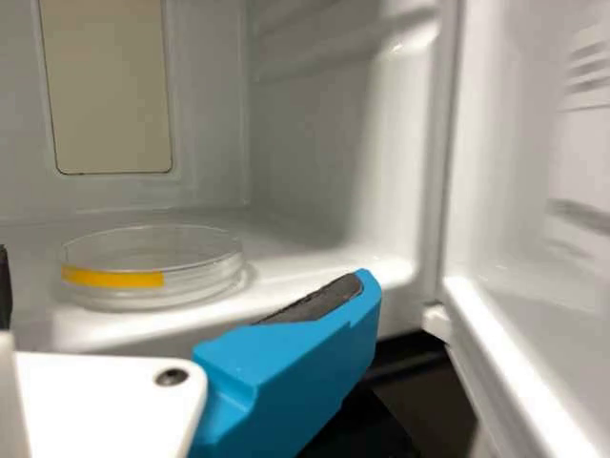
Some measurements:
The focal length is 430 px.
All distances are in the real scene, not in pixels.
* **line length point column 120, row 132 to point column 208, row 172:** 3 in
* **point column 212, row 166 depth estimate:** 16 in
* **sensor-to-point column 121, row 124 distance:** 14 in
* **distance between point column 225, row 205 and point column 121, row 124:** 4 in
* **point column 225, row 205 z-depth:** 16 in
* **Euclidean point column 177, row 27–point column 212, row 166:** 5 in
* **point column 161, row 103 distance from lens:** 15 in
